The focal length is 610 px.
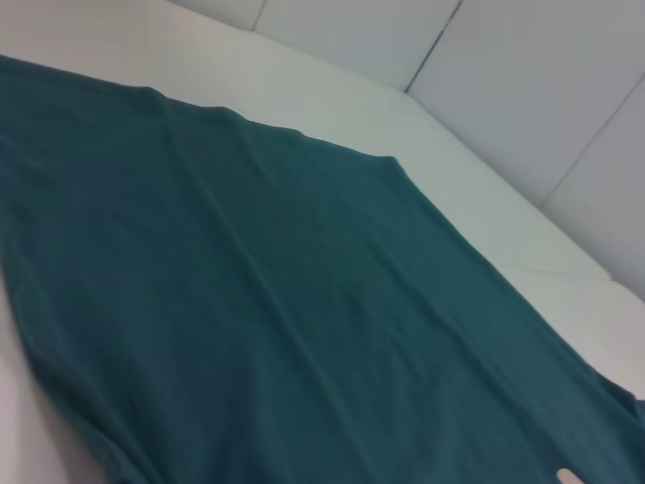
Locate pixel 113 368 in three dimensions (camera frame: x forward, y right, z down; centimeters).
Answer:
(30.0, -9.8, 5.9)

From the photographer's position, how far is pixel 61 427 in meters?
0.264

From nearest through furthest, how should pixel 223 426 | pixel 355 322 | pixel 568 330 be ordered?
pixel 223 426
pixel 355 322
pixel 568 330

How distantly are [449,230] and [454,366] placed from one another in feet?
0.894

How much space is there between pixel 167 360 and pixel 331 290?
0.565 feet

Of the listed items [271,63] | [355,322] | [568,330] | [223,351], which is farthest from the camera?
[271,63]

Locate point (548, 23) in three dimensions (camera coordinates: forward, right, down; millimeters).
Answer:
(1066, 400, -382)

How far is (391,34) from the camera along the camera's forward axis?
1.165 meters

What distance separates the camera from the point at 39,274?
32.8 cm

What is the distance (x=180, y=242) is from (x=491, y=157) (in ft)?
2.769

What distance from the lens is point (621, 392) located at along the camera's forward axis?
1.842ft

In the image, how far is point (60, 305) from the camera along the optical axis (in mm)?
318

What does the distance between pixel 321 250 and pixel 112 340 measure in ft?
0.753

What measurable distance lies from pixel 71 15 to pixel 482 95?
2.465 ft

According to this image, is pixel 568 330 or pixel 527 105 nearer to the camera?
pixel 568 330

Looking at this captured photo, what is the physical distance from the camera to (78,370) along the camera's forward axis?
0.946 ft

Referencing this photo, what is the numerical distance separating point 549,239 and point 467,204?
163 millimetres

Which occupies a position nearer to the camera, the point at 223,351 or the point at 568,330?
the point at 223,351

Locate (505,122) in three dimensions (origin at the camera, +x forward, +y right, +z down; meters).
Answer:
(1.119, 0.343, -0.224)

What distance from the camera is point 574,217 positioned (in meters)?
1.017

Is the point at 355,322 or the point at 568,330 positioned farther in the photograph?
the point at 568,330

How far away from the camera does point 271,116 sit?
732 mm

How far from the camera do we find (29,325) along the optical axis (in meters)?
0.300
